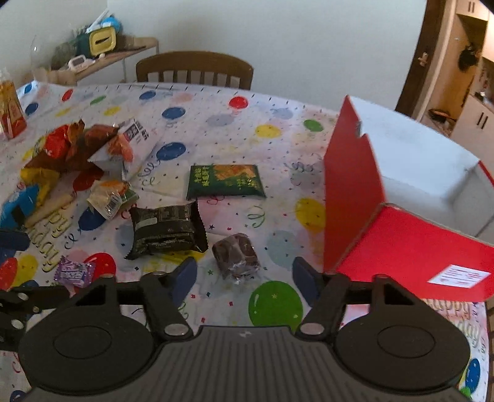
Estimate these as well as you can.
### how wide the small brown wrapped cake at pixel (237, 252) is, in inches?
My estimate is 1.3 in.

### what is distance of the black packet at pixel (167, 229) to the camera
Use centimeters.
Close to 19.0 cm.

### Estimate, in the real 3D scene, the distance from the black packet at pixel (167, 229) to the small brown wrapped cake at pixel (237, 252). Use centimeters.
roughly 6.3 cm

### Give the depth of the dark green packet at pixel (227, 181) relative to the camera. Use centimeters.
It's 25.5 cm away.

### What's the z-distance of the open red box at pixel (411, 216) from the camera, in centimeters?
Approximately 11.3 cm.

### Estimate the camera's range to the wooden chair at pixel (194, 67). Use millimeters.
I'd estimate 703 mm.

